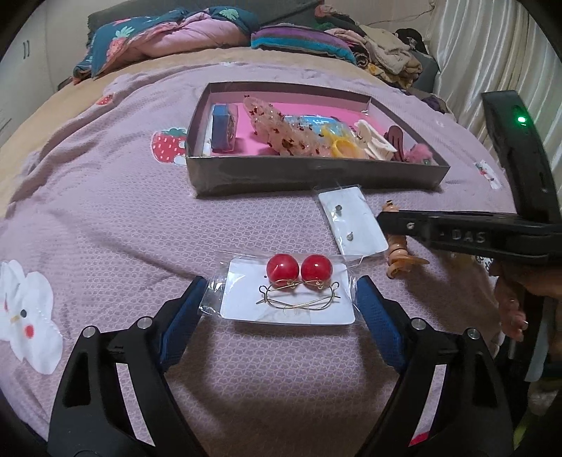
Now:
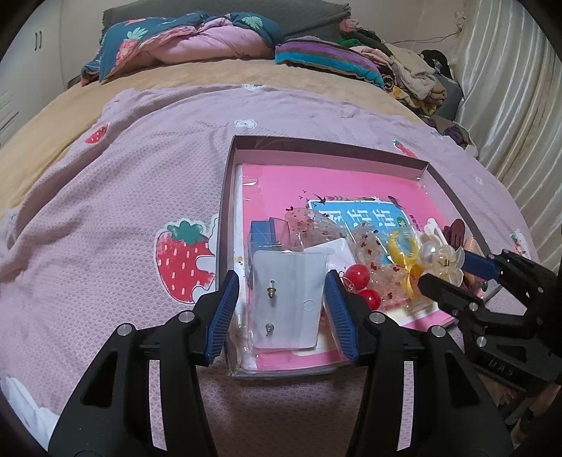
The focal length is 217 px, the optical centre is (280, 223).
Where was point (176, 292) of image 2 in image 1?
[163, 159]
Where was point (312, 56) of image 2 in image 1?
[285, 39]
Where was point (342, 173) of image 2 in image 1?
[293, 104]
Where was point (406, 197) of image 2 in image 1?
[352, 119]
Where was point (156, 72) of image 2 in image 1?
[144, 64]
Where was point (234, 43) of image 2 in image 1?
[213, 34]
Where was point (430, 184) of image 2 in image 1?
[375, 113]
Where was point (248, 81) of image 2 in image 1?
[225, 60]
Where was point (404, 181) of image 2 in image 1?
[350, 111]
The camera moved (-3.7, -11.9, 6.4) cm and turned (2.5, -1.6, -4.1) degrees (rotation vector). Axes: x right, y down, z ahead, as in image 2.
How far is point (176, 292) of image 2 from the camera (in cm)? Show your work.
Same point in image 1: (163, 159)
Lens distortion: too large to triangulate
Depth: about 14.1 cm
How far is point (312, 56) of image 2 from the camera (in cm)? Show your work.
Same point in image 1: (285, 39)
Lens distortion: too large to triangulate
Depth: about 80.8 cm
